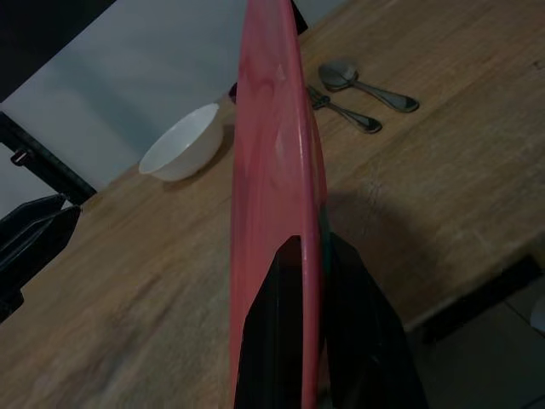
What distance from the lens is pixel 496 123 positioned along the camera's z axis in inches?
9.15

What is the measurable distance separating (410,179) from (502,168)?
5.5cm

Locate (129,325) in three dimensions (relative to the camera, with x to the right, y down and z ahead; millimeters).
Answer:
(-135, 122, 329)

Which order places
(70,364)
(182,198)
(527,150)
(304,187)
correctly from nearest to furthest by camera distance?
(304,187)
(527,150)
(70,364)
(182,198)

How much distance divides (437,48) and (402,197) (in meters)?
0.20

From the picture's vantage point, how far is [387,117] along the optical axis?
310mm

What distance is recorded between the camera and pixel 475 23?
0.34 m

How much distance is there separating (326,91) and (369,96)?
3.01 inches

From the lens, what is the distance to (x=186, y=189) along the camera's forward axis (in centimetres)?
48.0

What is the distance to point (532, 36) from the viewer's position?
272 mm

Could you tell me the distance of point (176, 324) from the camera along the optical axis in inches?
11.44

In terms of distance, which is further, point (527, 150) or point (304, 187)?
point (527, 150)

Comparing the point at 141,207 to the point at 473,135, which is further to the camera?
the point at 141,207

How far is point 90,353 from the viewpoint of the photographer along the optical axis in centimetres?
33.1

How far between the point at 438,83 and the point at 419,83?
0.02 m

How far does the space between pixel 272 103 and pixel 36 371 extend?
396mm

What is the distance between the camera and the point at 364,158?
0.938 feet

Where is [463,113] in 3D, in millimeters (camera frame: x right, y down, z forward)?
(147, -64, 258)

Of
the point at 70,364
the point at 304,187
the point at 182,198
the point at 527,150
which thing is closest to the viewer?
the point at 304,187

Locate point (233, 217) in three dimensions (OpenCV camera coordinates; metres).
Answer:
(-0.024, 0.013, 0.231)

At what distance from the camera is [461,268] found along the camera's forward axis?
0.586 feet

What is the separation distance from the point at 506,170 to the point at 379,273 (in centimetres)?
9.8

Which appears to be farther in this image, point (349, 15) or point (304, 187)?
point (349, 15)
